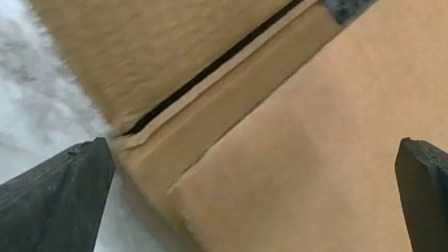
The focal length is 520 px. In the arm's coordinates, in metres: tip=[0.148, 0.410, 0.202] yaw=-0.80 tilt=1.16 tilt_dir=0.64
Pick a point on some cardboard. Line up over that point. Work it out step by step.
Cardboard: at (307, 176)
Where the gripper would land: (234, 165)
Error right in the picture ≈ 0.028 m
Error up in the picture ≈ -0.002 m
Picture right, in the arm's axes = (cos(yaw), sin(yaw)) = (cos(-0.80), sin(-0.80)) = (0.697, -0.717)
Picture up, in the arm's axes = (-sin(yaw), cos(yaw)) = (0.717, 0.697)
Move = error right * picture right + error up * picture up = 0.028 * (0.697, -0.717) + (-0.002) * (0.717, 0.697) = (0.018, -0.021) m
New position = tip + move = (0.148, 0.410) + (0.018, -0.021) = (0.166, 0.389) m
Distance to move = sqrt(0.018^2 + (-0.021)^2) = 0.028 m
Lined up already (within 0.02 m)? 0.028 >= 0.02, so no
